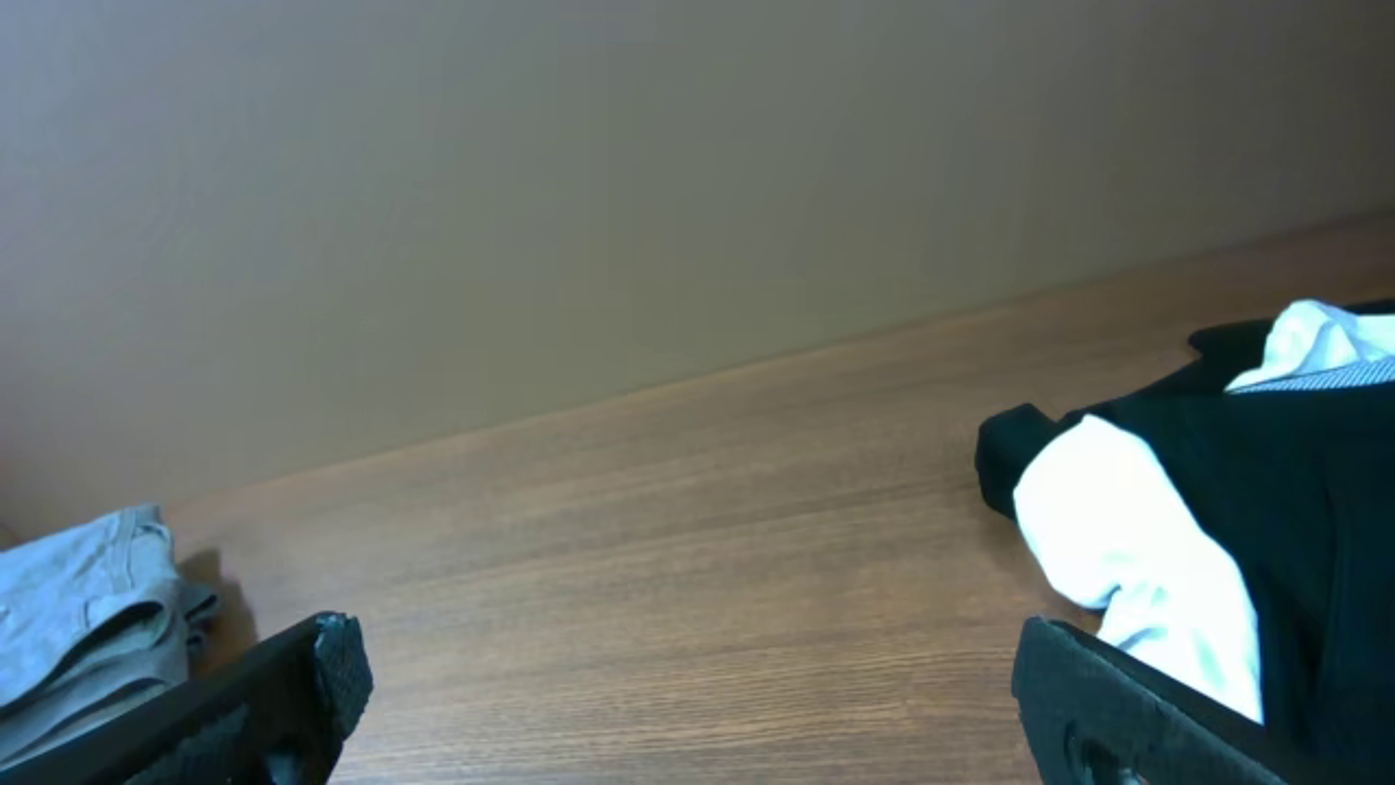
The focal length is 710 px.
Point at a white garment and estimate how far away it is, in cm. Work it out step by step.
Location: (1130, 559)
Edges: (1103, 620), (1211, 540)
Span in pixels = √((1211 − 1103)² + (620 − 540)²) = 134 px
Real span ≈ 5.3 cm
Depth = focal length × real span / span in pixels = 710 × 5.3 / 134 = 28.1 cm
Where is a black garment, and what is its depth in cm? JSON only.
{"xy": [1276, 459], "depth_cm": 32.0}
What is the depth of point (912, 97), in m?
0.512
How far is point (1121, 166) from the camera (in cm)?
52.0
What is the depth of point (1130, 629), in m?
0.259
